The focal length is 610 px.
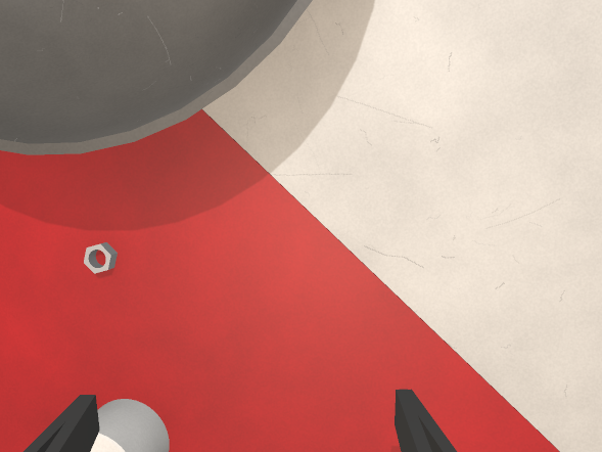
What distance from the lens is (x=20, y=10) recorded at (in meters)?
0.206

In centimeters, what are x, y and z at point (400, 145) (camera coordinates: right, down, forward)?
(3.2, -2.6, 19.9)

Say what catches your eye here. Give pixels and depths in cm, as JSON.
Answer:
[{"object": "nut", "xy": [93, 262], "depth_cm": 21.9}, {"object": "cylinder", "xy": [129, 437], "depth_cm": 20.3}]

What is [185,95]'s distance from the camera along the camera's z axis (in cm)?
16.9

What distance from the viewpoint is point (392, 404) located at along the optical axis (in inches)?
8.20

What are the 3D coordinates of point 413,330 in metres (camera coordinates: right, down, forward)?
(0.038, 0.035, 0.204)

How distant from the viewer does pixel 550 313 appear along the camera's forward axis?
197mm

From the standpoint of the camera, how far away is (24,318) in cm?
22.9

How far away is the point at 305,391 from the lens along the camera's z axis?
213 millimetres

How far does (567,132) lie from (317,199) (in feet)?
0.269

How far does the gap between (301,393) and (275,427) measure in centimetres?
1.6

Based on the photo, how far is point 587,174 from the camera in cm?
19.0

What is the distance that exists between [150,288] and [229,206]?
42 mm

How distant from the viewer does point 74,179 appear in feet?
0.720

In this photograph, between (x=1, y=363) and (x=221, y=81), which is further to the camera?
(x=1, y=363)

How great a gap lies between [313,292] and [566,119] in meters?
0.099

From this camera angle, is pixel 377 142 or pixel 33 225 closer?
pixel 377 142
